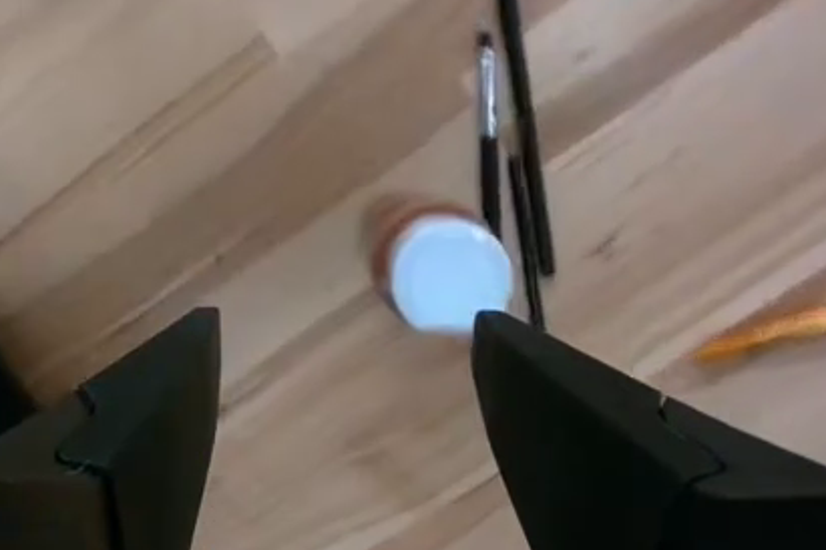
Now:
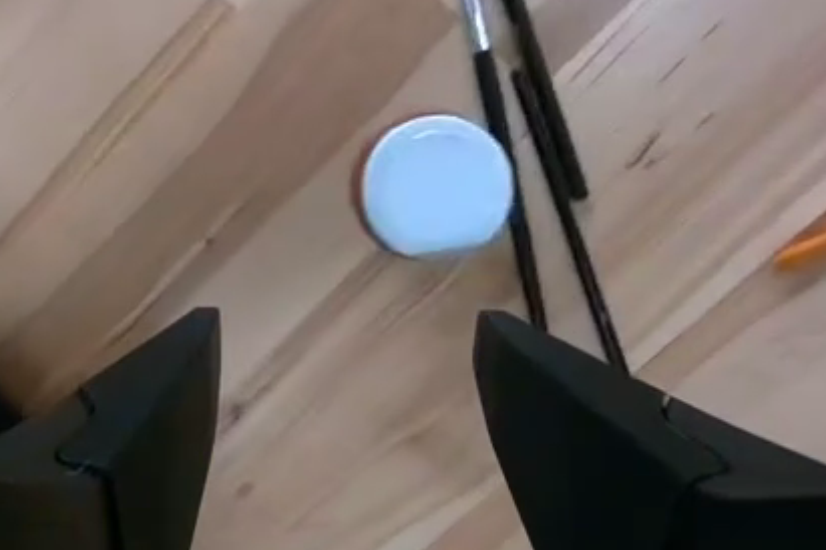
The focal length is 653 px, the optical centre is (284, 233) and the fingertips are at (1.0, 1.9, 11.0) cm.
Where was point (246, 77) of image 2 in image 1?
[277, 116]
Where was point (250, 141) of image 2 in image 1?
[271, 174]
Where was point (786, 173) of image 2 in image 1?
[715, 284]
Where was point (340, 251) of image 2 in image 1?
[336, 284]
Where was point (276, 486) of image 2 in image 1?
[242, 483]
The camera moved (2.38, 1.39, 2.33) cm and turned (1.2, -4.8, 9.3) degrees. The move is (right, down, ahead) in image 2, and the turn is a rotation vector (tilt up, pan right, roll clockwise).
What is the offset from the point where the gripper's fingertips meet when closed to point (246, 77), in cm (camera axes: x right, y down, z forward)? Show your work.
In image 1: (277, 116)
Lens distortion: small
Without the rotation = (277, 116) rotated by (-1.2, 4.8, -9.3) degrees = (314, 128)
Parallax in x = 314 - 246 = 68 px
Pixels from centre = 314 - 284 = 30 px
Depth = (focal length * move right - pixels from centre * move ahead) / parallax = (653 * 2.38 - 30 * 2.33) / 68 = (1554.14 - 69.9) / 68 = 1484.24 / 68 = 21.8 cm
Right of the camera = (x - centre x) * depth / focal length = (246 - 284) * 21.8 / 653 = -1.3 cm
Down from the camera = (y - centre y) * depth / focal length = (77 - 233) * 21.8 / 653 = -5.2 cm
Offset = (right, down, depth) - fingertips = (-1.3, -5.2, 21.8) - (1.0, 1.9, 11.0) = (-2.3, -7.1, 10.8) cm
Between the fingers? no
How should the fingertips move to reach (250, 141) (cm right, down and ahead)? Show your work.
In image 1: (271, 174)
Lens distortion: small
Without the rotation = (271, 174) rotated by (-1.2, 4.8, -9.3) degrees = (317, 186)
Parallax in x = 317 - 250 = 67 px
Pixels from centre = 317 - 284 = 33 px
Depth = (focal length * move right - pixels from centre * move ahead) / parallax = (653 * 2.38 - 33 * 2.33) / 67 = (1554.14 - 76.89) / 67 = 1477.25 / 67 = 22.0 cm
Right of the camera = (x - centre x) * depth / focal length = (250 - 284) * 22.0 / 653 = -1.1 cm
Down from the camera = (y - centre y) * depth / focal length = (141 - 233) * 22.0 / 653 = -3.1 cm
Offset = (right, down, depth) - fingertips = (-1.1, -3.1, 22.0) - (1.0, 1.9, 11.0) = (-2.1, -5.0, 11.0) cm
Between the fingers? no
